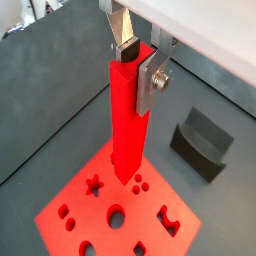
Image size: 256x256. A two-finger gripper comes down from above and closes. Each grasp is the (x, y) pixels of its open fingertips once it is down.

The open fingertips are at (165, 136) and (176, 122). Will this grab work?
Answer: No

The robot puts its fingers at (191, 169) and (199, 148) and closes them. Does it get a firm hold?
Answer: Yes

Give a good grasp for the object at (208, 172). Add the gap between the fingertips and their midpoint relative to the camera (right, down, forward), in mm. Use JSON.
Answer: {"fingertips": [[179, 158], [198, 146]], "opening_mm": 57, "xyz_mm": [156, 43, 380]}

